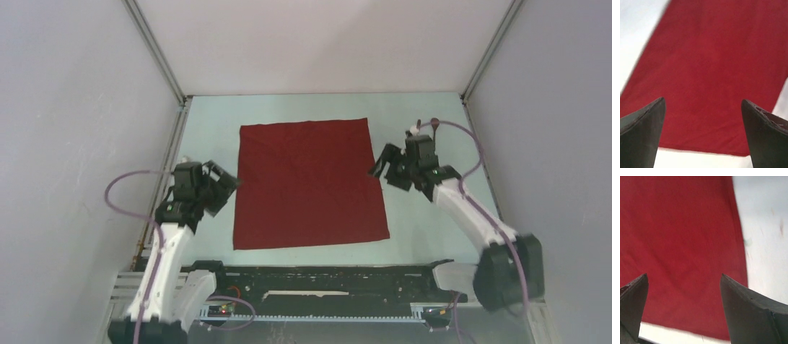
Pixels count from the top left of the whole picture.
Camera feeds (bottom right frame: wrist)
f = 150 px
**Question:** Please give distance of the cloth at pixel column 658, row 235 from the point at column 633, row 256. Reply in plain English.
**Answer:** I get 9.5 cm.

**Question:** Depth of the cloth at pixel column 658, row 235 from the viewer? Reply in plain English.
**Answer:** Close to 29.3 cm.

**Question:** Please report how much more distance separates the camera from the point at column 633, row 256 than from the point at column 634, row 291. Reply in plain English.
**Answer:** The point at column 633, row 256 is 23.3 cm farther back.

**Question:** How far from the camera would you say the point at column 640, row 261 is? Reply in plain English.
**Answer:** Close to 33.1 cm.

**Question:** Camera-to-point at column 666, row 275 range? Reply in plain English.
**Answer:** Roughly 30.7 cm from the viewpoint.

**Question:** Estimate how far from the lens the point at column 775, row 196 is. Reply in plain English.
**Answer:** The point at column 775, row 196 sits about 20.3 cm away.

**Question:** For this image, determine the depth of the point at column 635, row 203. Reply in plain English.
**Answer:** I'd estimate 29.7 cm.

